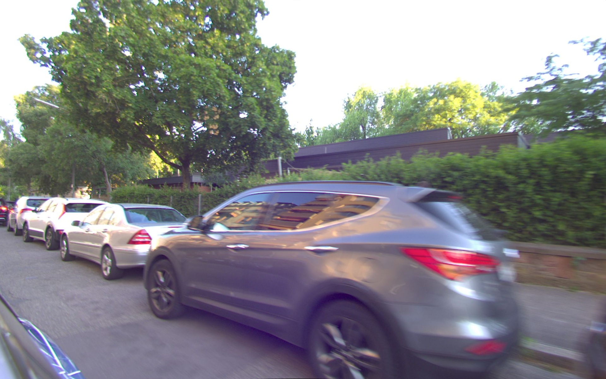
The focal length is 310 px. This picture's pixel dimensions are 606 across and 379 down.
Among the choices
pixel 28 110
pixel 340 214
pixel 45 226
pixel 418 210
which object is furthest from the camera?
pixel 28 110

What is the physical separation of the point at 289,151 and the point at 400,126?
2818 cm

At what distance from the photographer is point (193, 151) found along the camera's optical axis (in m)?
16.2

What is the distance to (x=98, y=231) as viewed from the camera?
637cm

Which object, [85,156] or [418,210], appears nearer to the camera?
[418,210]

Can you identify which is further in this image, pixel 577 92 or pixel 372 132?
pixel 372 132

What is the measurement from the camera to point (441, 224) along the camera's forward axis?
86.1 inches

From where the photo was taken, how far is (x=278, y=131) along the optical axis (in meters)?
13.4

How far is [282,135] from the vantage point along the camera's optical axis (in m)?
12.9

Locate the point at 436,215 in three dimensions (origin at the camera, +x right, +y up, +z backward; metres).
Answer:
(1.00, -0.19, -2.27)

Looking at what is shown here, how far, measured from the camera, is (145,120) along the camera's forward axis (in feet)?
52.0

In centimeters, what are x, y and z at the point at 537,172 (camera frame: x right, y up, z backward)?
(460, 29, -604)

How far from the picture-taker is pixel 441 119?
105 feet

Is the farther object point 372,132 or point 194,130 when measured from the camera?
point 372,132

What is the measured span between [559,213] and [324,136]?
1718 inches

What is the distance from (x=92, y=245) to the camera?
6.51 metres

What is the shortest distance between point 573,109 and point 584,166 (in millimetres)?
3022

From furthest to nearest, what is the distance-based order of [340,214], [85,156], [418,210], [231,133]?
[85,156] → [231,133] → [340,214] → [418,210]

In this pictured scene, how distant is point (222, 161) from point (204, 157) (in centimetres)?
88

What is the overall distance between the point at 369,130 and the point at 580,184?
136ft

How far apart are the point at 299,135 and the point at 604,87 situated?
28.9 ft

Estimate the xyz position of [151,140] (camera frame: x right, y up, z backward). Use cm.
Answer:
(-751, 239, -1617)

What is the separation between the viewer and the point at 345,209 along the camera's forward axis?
2.74m
